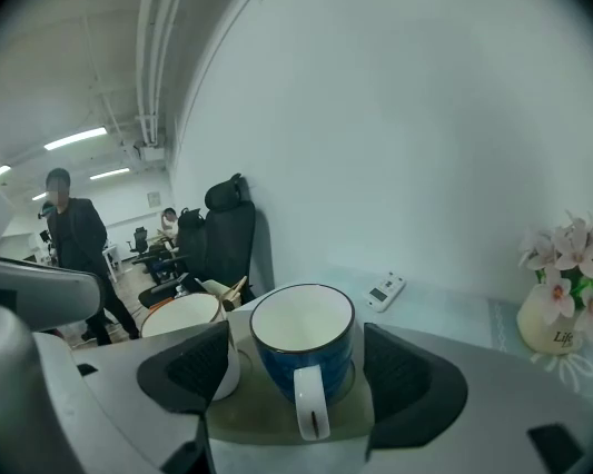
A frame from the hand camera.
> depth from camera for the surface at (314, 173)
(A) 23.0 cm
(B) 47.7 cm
B
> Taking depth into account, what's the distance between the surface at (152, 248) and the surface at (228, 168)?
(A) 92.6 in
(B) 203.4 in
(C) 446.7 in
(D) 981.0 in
A
